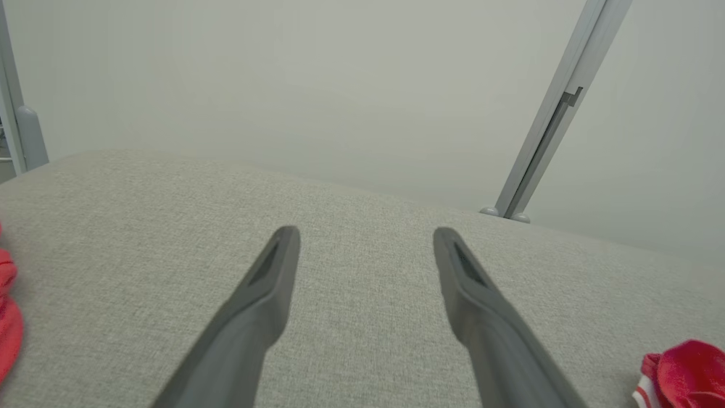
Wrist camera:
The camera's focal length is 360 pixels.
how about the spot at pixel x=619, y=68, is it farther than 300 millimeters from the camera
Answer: yes
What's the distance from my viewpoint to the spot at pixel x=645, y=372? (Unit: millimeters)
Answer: 204 millimeters
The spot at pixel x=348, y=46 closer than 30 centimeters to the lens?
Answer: no
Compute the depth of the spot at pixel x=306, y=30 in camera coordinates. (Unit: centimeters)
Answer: 61.3 centimeters
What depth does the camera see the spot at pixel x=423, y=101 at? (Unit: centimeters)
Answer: 64.8 centimeters
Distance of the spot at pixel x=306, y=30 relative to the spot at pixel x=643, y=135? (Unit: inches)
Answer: 25.3 inches
